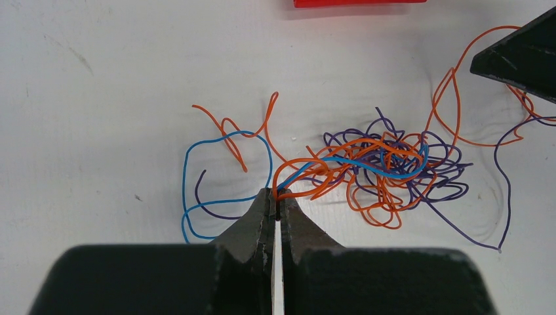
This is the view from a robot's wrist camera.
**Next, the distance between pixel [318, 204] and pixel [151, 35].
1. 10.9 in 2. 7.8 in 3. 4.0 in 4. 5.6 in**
2.

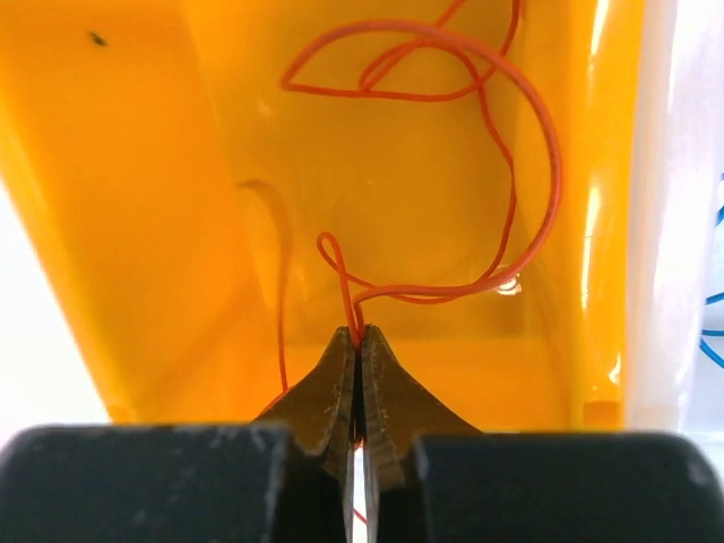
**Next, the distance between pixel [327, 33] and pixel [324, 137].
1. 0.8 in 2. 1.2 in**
2.

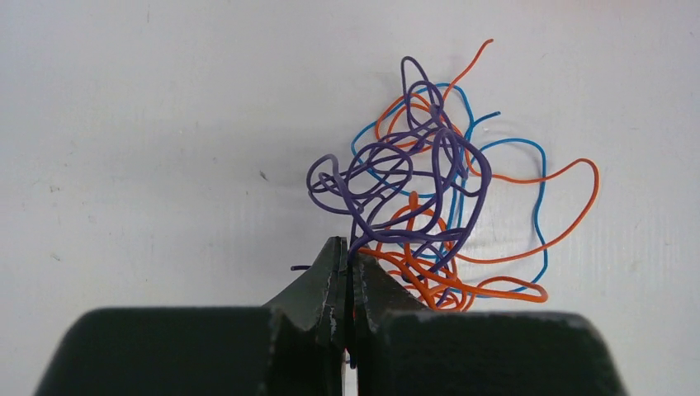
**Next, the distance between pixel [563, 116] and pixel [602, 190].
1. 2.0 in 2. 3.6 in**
1.

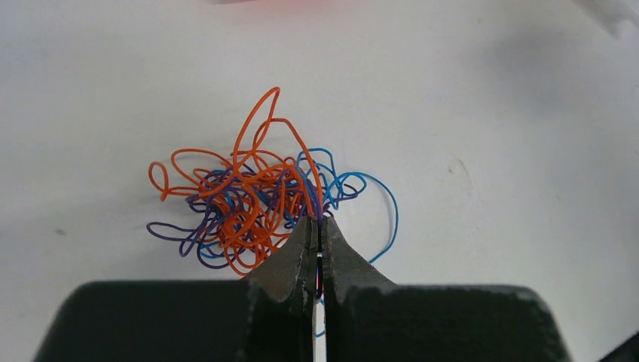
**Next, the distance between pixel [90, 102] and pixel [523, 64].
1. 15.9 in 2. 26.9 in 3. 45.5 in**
1.

